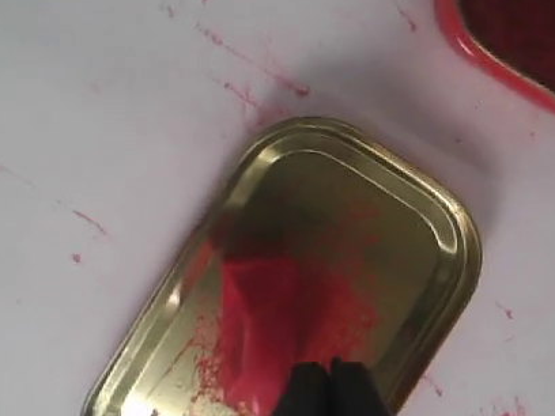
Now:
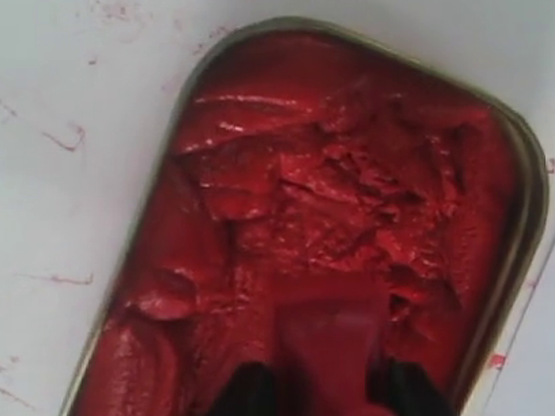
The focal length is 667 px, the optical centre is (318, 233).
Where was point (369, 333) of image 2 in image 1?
moved
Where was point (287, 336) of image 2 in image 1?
moved
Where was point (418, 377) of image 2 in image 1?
on the gripper
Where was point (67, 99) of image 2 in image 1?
out of view
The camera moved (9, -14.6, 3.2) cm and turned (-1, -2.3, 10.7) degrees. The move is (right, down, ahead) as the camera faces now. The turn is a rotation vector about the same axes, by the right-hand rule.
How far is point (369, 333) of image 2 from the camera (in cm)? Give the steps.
Match in image 1: it moved, so can't triangulate
Depth ≈ 11.0 cm
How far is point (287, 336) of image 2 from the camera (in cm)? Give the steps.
Match in image 1: it moved, so can't triangulate
Depth ≈ 10.9 cm
